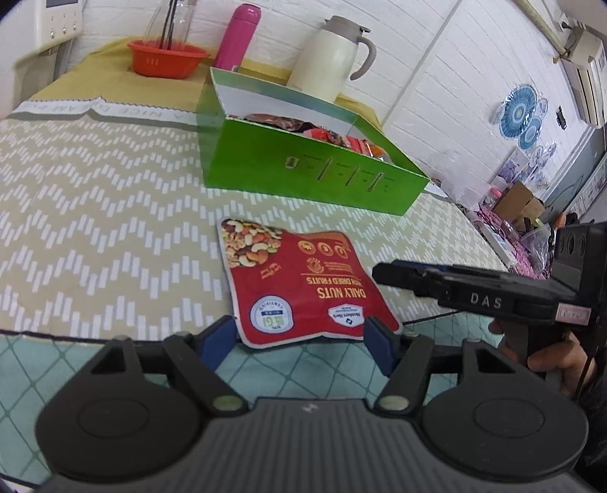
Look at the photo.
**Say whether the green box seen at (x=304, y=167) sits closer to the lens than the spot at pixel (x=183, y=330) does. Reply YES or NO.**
NO

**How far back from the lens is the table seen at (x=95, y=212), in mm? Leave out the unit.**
163

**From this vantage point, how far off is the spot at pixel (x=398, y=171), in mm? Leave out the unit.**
316

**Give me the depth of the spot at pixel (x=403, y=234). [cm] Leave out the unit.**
35.8

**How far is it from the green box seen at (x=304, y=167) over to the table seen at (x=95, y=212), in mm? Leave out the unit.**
192

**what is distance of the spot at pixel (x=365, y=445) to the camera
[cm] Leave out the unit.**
4.6

